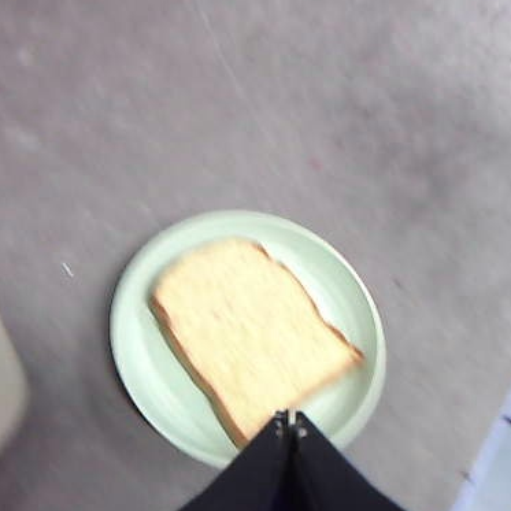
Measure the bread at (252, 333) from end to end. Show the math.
Actual size ≈ 14.4 cm
Opposite edges: (194, 251), (301, 402)
Size in pixels = √((301 − 194)² + (402 − 251)²) = 185 px
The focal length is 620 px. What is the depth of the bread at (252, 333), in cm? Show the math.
Distance = focal length × actual size / size in pixels = 620 × 14.4 / 185 = 48.3 cm
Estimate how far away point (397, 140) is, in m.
0.600
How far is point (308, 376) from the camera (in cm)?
46.0
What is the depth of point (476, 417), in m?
0.491
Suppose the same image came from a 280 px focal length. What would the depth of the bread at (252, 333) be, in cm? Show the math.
Distance = focal length × actual size / size in pixels = 280 × 14.4 / 185 = 21.8 cm
